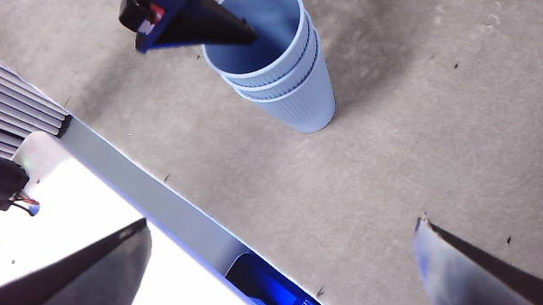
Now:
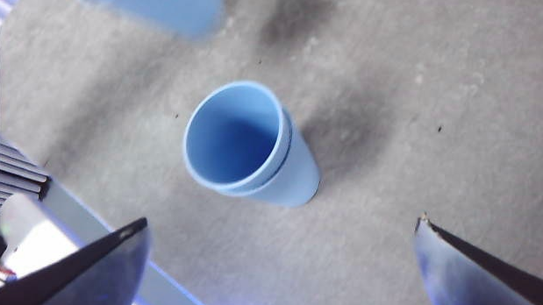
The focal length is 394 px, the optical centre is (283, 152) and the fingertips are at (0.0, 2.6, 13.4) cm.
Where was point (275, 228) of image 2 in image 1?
[295, 157]
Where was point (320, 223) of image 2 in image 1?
[339, 152]
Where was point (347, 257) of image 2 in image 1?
[364, 181]
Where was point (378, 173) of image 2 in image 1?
[396, 106]
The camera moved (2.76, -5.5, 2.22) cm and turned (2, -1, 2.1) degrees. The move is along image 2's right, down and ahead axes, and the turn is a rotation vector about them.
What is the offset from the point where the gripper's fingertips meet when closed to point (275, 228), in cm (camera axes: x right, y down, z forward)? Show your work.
Match in image 1: (295, 157)
Lens distortion: small
With the camera's turn undone = (295, 157) rotated by (-2, 1, -2.1) degrees = (302, 170)
Disparity in y = 170 - 228 = -58 px
Pixels from centre = 170 - 152 = 18 px
Depth = (focal length * move down - pixels from centre * move ahead) / disparity = (394 * (-5.5) - 18 * 2.22) / (-58) = (-2167 - 39.96) / (-58) = -2206.96 / (-58) = 38.1 cm
Right of the camera = (x - centre x) * depth / focal length = (275 - 283) * 38.1 / 394 = -0.8 cm
Down from the camera = (y - centre y) * depth / focal length = (228 - 152) * 38.1 / 394 = 7.3 cm
From the fingertips = (right, down, depth) - fingertips = (-0.8, 7.3, 38.1) - (0.0, 2.6, 13.4) = (-0.8, 4.7, 24.7) cm
Between the fingers? no
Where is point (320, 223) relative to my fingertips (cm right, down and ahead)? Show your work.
Match in image 1: (339, 152)
Lens distortion: small
With the camera's turn undone = (339, 152) rotated by (-2, 1, -2.1) degrees = (346, 164)
Disparity in y = 164 - 223 = -59 px
Pixels from centre = 164 - 152 = 12 px
Depth = (focal length * move down - pixels from centre * move ahead) / disparity = (394 * (-5.5) - 12 * 2.22) / (-59) = (-2167 - 26.64) / (-59) = -2193.64 / (-59) = 37.2 cm
Right of the camera = (x - centre x) * depth / focal length = (320 - 283) * 37.2 / 394 = 3.5 cm
Down from the camera = (y - centre y) * depth / focal length = (223 - 152) * 37.2 / 394 = 6.7 cm
From the fingertips = (right, down, depth) - fingertips = (3.5, 6.7, 37.2) - (0.0, 2.6, 13.4) = (3.5, 4.1, 23.8) cm
Between the fingers? no
